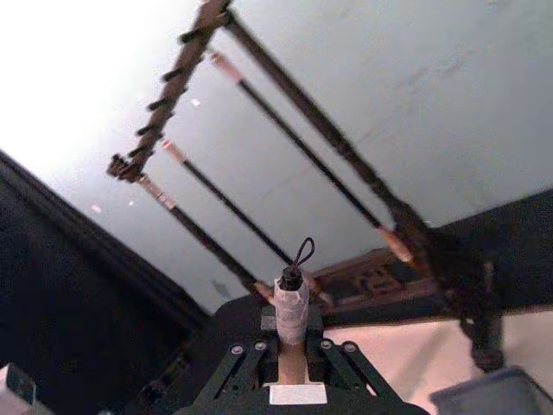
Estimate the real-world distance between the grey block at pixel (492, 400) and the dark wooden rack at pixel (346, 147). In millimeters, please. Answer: 184 mm
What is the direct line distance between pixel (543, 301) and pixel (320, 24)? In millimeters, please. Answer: 330 mm
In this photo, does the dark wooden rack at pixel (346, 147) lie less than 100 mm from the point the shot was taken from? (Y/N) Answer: N
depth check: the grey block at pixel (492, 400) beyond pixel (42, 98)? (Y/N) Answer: N
